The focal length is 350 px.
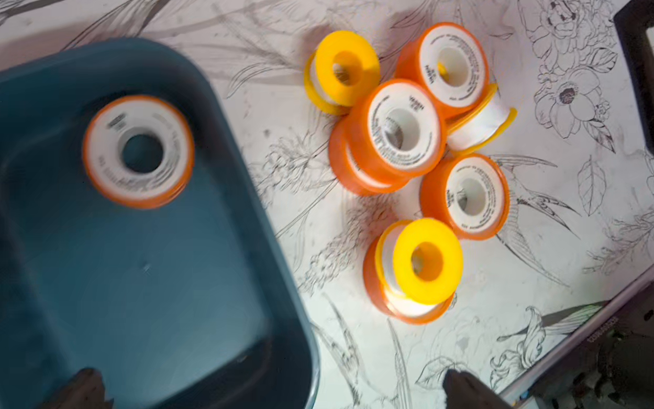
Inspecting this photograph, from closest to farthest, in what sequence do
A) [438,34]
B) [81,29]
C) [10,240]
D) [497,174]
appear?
[10,240]
[81,29]
[438,34]
[497,174]

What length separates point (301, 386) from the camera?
230 millimetres

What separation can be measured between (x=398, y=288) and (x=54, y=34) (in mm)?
299

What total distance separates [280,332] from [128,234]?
12.9 centimetres

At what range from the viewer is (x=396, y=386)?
31.2 cm

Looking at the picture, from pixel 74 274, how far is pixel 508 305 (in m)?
0.37

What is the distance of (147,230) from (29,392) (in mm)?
107

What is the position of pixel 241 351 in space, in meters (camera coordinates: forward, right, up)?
(0.260, -0.065, -0.102)

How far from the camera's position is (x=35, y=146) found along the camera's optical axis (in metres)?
0.21

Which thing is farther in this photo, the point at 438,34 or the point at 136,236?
the point at 438,34

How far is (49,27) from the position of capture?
222mm

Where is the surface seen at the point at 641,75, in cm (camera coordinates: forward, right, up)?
(20.8, 16.2, 6.4)

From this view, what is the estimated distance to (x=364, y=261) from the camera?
305 mm

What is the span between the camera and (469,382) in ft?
0.32

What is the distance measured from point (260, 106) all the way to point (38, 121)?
6.07 inches

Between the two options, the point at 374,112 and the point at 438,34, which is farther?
the point at 438,34

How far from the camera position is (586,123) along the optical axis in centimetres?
41.0

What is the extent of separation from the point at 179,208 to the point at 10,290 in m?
0.11

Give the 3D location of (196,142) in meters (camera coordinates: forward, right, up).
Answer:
(0.252, -0.099, 0.043)

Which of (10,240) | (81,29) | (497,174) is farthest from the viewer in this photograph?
(497,174)

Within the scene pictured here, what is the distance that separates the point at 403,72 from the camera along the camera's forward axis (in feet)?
0.96

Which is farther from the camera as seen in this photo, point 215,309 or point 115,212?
point 215,309

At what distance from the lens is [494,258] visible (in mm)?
357
